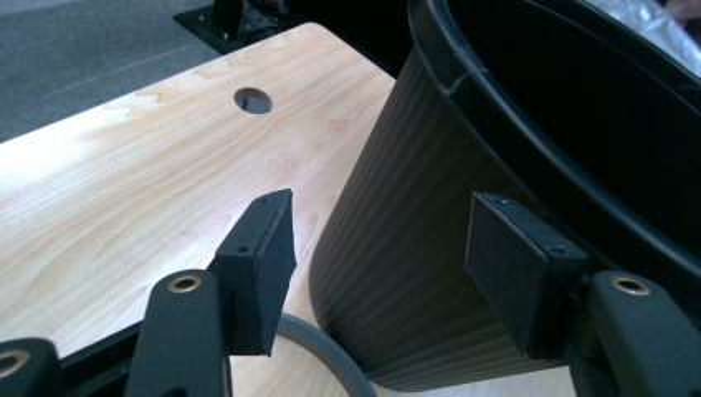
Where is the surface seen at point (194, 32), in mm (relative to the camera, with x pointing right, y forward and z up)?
(-650, 1484, 692)

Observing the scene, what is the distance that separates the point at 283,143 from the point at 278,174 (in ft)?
0.17

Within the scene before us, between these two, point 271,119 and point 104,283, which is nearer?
point 104,283

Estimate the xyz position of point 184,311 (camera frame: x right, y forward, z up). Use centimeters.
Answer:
(-2.8, 6.0, -1.9)

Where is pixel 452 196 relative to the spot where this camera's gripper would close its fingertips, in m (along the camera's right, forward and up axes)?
(0.035, 0.045, 0.009)

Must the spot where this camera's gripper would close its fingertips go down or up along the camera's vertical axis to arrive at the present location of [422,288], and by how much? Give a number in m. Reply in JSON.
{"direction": "down", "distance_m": 0.042}

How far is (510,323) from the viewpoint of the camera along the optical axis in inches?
3.19

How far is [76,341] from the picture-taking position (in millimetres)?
258

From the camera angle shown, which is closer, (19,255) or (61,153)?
(19,255)

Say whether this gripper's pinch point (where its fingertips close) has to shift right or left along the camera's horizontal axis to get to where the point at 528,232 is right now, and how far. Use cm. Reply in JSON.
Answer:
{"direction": "right", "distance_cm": 2.9}

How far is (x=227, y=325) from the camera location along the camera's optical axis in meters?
0.07

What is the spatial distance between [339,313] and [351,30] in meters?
1.40

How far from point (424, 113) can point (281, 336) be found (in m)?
0.24

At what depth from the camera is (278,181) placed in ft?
1.33

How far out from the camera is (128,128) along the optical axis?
37.6cm

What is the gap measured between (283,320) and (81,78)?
130.2 cm

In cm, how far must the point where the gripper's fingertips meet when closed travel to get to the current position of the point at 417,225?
7.5

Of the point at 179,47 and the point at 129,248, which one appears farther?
the point at 179,47

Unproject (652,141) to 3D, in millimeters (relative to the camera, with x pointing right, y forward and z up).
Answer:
(227, 267, 43)

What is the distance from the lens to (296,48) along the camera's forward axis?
1.860ft

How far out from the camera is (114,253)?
0.987 feet

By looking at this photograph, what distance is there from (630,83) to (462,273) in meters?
0.22

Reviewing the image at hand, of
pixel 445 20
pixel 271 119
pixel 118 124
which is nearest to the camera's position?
pixel 445 20

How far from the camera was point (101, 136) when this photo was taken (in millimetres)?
358

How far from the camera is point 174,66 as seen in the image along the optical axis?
53.13 inches

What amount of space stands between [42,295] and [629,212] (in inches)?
14.13

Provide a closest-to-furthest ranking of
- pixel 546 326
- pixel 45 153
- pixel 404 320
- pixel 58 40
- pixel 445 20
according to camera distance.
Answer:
pixel 546 326 → pixel 445 20 → pixel 404 320 → pixel 45 153 → pixel 58 40
